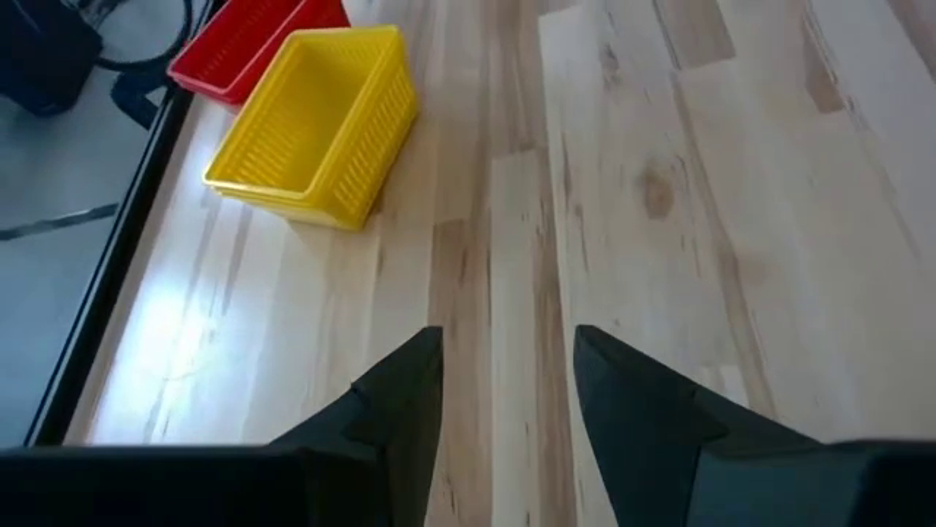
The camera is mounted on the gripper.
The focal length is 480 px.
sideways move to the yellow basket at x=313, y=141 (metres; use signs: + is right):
-0.15
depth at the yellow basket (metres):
0.43
